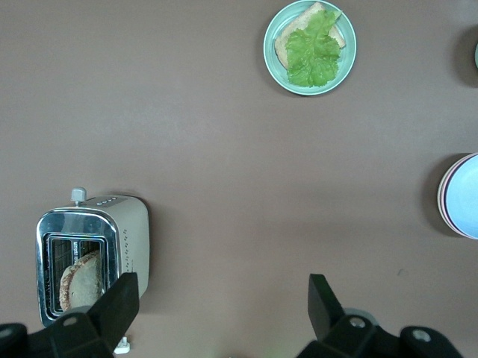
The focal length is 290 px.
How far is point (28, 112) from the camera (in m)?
0.661
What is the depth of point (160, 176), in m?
0.672
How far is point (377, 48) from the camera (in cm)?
63.0
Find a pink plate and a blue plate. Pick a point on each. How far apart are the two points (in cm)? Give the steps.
Pink plate: pixel (443, 202), depth ≈ 62.0 cm
Blue plate: pixel (465, 195), depth ≈ 62.0 cm
Gap across the image ≈ 5.1 cm
Depth gap = 62.0 - 62.0 = 0.0 cm
Straight-line distance = √(gap across the image² + depth gap²) = √(5.1² + 0.0²) = 5.1 cm
